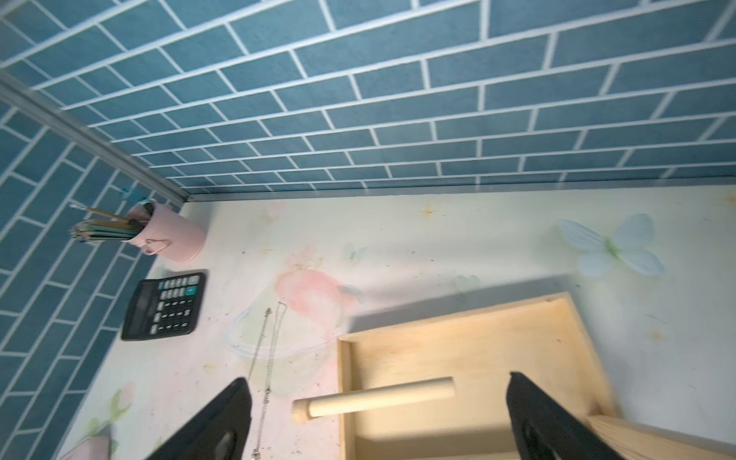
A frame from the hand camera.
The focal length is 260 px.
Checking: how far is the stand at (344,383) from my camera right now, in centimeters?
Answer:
Somewhere near 36.1 cm.
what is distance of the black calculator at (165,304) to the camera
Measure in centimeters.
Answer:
It's 53.1 cm away.
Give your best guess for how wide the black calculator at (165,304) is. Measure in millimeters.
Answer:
Roughly 156 mm.
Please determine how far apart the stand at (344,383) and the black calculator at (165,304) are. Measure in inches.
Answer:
Looks like 16.8 in.
